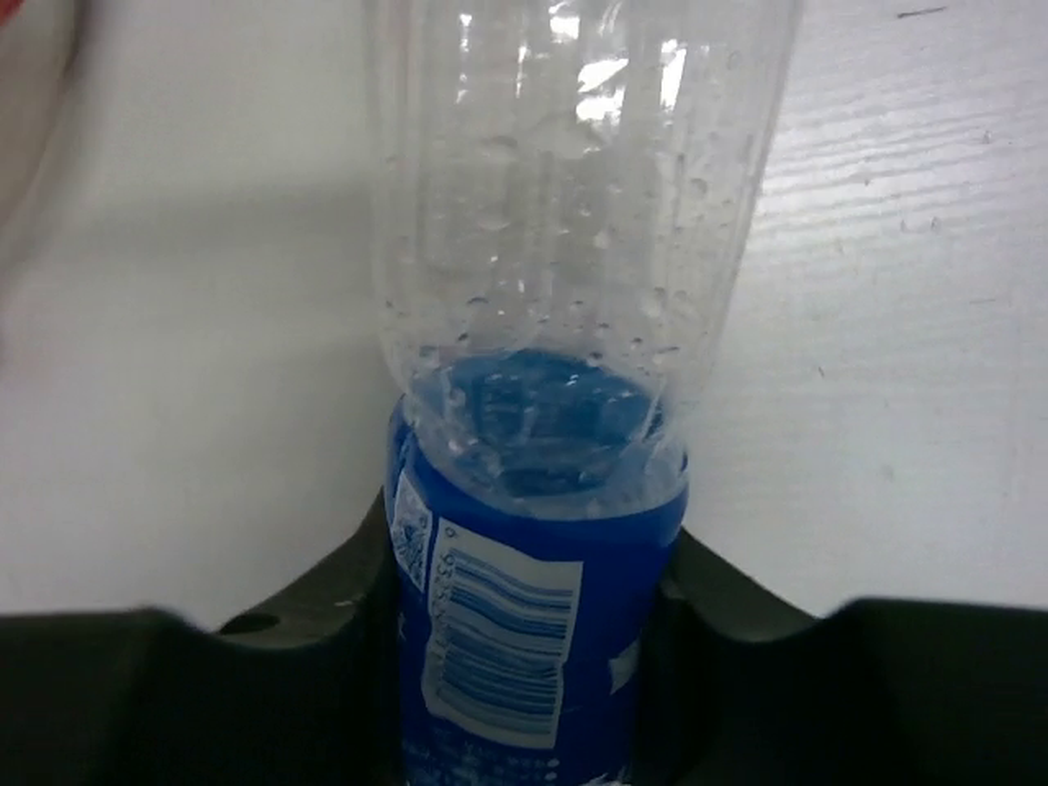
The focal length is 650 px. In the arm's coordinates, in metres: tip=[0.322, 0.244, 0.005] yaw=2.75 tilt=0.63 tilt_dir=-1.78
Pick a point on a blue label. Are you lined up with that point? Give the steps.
Blue label: pixel (521, 618)
Spot straight below the gripper: (523, 498)
Offset right in the image ≈ 0.009 m
Offset up in the image ≈ 0.009 m (measured in the arm's xy plane; from this camera angle, the point appears below the landing spot)
Image right, in the arm's axes = (cos(yaw), sin(yaw)) = (cos(2.75), sin(2.75)) = (-0.924, 0.382)
Image up, in the arm's axes = (-sin(yaw), cos(yaw)) = (-0.382, -0.924)
Move = offset right * image right + offset up * image up = 0.009 * (-0.924, 0.382) + 0.009 * (-0.382, -0.924) = (-0.012, -0.005) m
New position = tip + move = (0.322, 0.244) + (-0.012, -0.005) = (0.310, 0.239) m
Length of the move = sqrt((-0.012)^2 + (-0.005)^2) = 0.013 m
Lined up (within 0.02 m)? 0.013 < 0.02, so yes
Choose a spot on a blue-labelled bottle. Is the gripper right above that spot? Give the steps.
Blue-labelled bottle: pixel (573, 146)
Spot straight below the gripper: (523, 498)
Offset right in the image ≈ 0.011 m
Offset up in the image ≈ 0.077 m
Image right, in the arm's axes = (cos(yaw), sin(yaw)) = (cos(2.75), sin(2.75)) = (-0.924, 0.382)
Image up, in the arm's axes = (-sin(yaw), cos(yaw)) = (-0.382, -0.924)
Move = offset right * image right + offset up * image up = 0.011 * (-0.924, 0.382) + 0.077 * (-0.382, -0.924) = (-0.040, -0.067) m
New position = tip + move = (0.322, 0.244) + (-0.040, -0.067) = (0.282, 0.177) m
Length of the move = sqrt((-0.040)^2 + (-0.067)^2) = 0.078 m
Lined up (within 0.02 m)? 0.078 >= 0.02, so no
